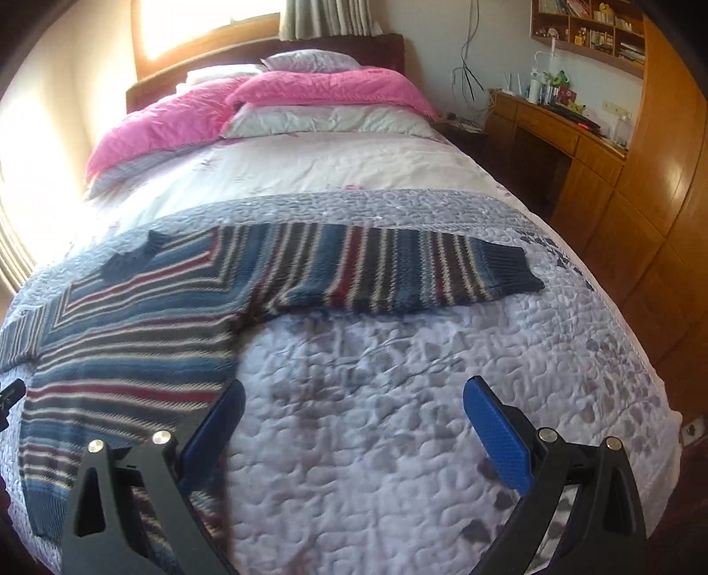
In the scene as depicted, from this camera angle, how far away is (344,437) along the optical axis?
215 mm

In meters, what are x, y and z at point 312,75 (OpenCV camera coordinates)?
(-0.140, -0.764, 0.676)

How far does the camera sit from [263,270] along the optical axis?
337 mm

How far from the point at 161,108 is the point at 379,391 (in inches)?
44.95

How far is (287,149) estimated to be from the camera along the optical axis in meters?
0.660

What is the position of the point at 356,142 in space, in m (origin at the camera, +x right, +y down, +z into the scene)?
(0.009, -0.467, 0.702)

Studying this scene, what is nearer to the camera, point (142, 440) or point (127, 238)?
point (142, 440)

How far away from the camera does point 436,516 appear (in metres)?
0.156

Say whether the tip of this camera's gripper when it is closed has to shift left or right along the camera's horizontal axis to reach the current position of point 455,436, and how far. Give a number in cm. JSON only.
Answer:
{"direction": "right", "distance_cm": 8.7}

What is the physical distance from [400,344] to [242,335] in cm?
17.3

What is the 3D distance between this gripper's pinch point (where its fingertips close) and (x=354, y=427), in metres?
0.117

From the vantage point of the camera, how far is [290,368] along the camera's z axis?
0.842 feet

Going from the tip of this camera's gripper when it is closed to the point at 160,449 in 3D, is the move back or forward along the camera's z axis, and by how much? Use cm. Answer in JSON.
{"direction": "back", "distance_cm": 7.4}

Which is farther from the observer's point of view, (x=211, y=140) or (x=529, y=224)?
(x=211, y=140)

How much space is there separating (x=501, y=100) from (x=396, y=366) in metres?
2.131

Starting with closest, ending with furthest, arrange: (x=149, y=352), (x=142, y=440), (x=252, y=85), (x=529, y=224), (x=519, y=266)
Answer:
(x=142, y=440) → (x=149, y=352) → (x=519, y=266) → (x=529, y=224) → (x=252, y=85)

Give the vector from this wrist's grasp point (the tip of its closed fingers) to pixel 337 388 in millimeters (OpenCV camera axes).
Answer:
(-16, 46, 115)

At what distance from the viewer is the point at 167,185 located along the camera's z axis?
1.775ft

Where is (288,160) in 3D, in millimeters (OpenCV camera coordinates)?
(-168, -363, 619)

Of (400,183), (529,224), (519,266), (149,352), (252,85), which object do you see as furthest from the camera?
(252,85)

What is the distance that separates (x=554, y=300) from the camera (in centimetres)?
29.6

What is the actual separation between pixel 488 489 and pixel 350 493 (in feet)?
0.379

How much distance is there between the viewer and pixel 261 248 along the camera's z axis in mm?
362

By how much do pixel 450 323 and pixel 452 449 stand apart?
0.448ft

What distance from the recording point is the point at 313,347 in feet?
0.896

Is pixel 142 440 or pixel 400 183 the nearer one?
pixel 142 440

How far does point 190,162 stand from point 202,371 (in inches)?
28.31
